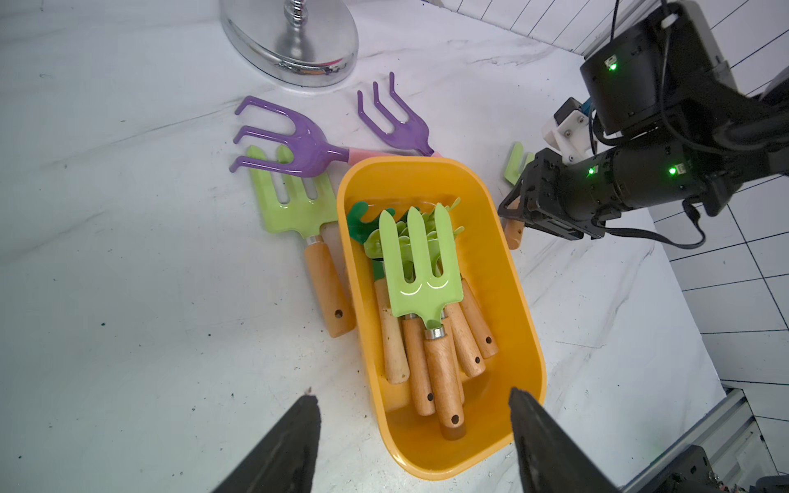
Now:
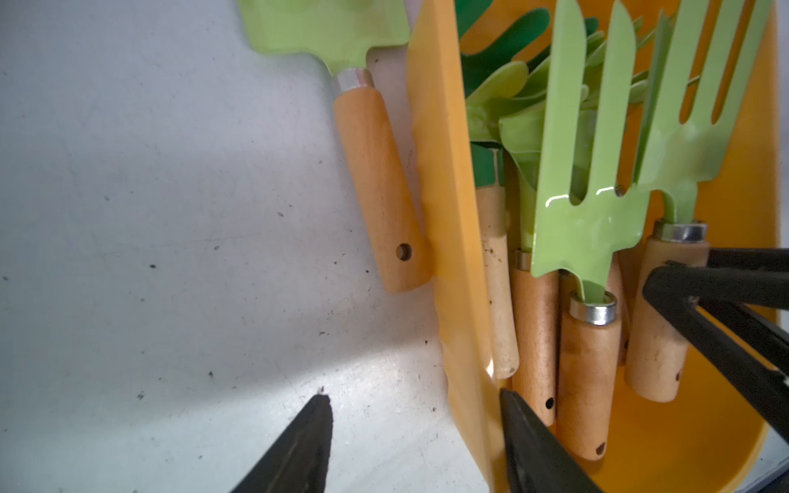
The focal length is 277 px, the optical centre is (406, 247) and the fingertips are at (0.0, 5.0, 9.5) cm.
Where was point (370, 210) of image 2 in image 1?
[321, 296]
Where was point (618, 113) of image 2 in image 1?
[423, 245]
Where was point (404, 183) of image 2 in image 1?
[338, 282]
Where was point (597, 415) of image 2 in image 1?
[444, 394]
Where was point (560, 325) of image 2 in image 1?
[424, 346]
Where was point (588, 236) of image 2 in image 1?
[424, 297]
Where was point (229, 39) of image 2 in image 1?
[256, 228]
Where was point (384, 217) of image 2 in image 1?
[328, 298]
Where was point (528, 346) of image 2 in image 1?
[413, 362]
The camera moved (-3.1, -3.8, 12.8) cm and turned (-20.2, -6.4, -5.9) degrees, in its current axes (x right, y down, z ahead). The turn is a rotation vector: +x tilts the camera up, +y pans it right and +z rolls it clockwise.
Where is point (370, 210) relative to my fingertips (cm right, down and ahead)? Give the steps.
In image 1: (321, 296)
Lens distortion: small, but non-square pixels can throw off triangulation
Estimated depth ≈ 11.4 cm
Right of the camera = (x - centre x) · depth / focal length = (370 - 406) · 11.4 / 277 = -1.5 cm
Down from the camera = (y - centre y) · depth / focal length = (210 - 247) · 11.4 / 277 = -1.5 cm
From the fingertips = (right, down, depth) - fingertips = (-1.5, -1.5, 11.4) - (0.0, 5.0, 9.5) = (-1.5, -6.5, 1.9) cm
Is that point where the fingertips would close? no
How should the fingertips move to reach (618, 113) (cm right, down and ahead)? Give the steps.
In image 1: (423, 245)
Lens distortion: small
With the camera's turn undone = (423, 245) rotated by (20.2, 6.4, 5.9) degrees = (462, 146)
Disparity in x = 462 - 618 = -156 px
Pixels from centre = 462 - 406 = 56 px
Depth = (focal length · move right - pixels from centre · move ahead) / disparity = (277 · (-3.1) - 56 · 12.8) / (-156) = (-858.7 - 716.8) / (-156) = -1575.5 / (-156) = 10.1 cm
Right of the camera ≈ 7.7 cm
Down from the camera ≈ -4.6 cm
From the fingertips = (right, down, depth) - fingertips = (7.7, -4.6, 10.1) - (0.0, 5.0, 9.5) = (7.7, -9.6, 0.6) cm
Is that point where the fingertips would close? no
